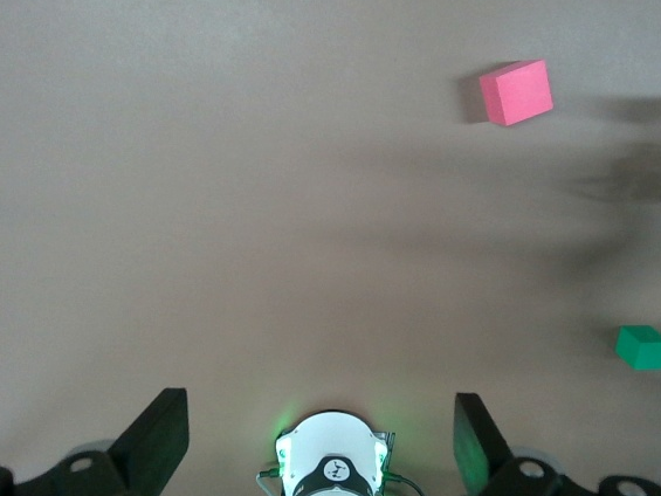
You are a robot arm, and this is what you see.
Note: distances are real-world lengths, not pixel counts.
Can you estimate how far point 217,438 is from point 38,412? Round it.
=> roughly 29 cm
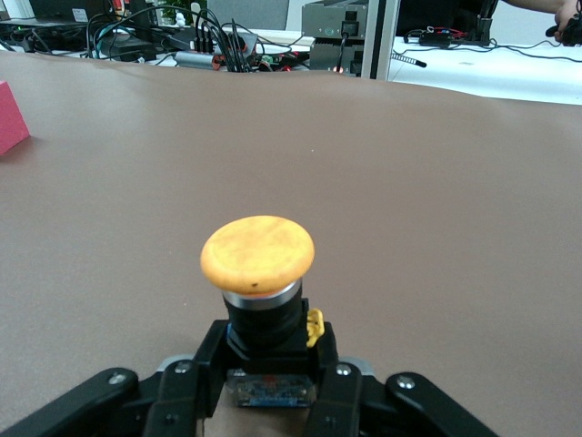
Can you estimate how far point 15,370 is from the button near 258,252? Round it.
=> roughly 14 cm
